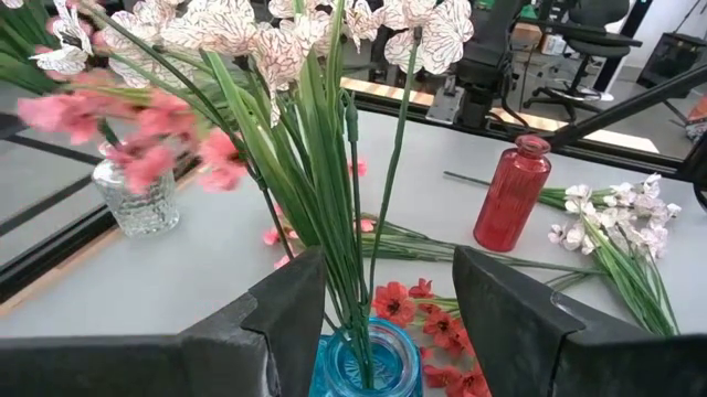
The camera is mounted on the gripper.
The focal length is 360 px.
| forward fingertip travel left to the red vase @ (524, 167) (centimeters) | 26.1 |
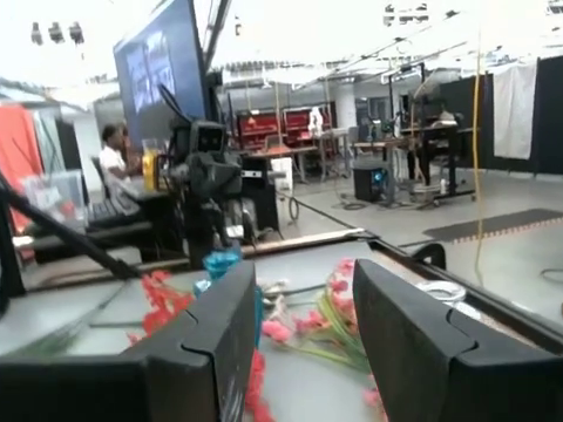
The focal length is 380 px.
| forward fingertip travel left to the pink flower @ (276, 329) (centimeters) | 30.1 |
